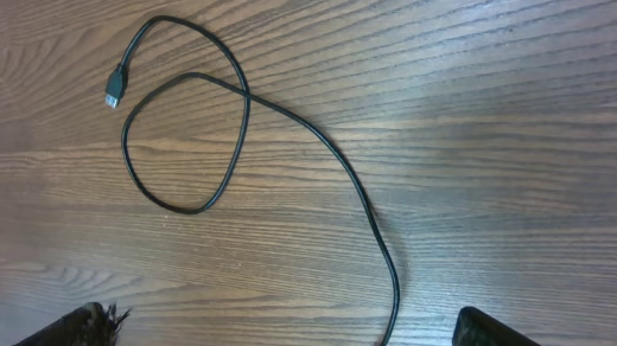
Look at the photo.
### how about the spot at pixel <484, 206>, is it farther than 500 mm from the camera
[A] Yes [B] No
B

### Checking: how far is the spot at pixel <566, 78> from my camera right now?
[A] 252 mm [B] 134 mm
A

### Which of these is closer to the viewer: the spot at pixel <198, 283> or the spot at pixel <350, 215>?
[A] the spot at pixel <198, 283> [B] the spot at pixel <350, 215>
B

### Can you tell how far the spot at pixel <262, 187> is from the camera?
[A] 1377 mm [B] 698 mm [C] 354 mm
C

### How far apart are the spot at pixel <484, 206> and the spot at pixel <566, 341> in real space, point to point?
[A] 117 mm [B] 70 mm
A

